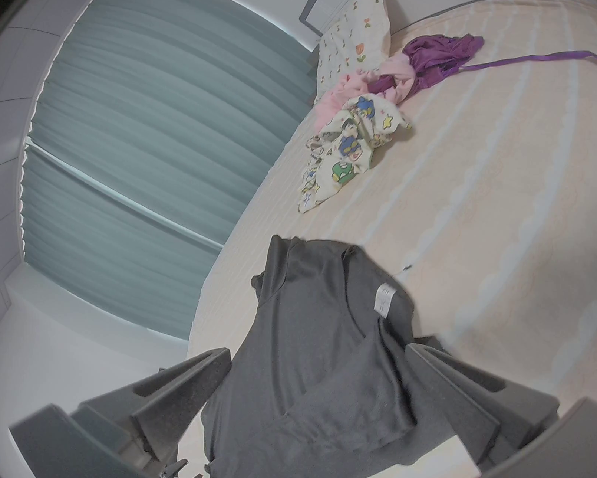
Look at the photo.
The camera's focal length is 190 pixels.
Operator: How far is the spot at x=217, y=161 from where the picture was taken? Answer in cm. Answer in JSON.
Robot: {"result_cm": 142.8}
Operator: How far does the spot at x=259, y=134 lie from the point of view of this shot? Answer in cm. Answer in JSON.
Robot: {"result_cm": 141.7}
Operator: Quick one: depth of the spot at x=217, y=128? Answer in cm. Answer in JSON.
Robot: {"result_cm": 132.0}
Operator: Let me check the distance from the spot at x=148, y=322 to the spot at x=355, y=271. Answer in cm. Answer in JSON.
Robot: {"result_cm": 265.2}
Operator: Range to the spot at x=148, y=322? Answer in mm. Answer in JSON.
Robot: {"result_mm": 1845}
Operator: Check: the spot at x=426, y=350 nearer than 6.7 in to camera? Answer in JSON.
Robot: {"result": true}
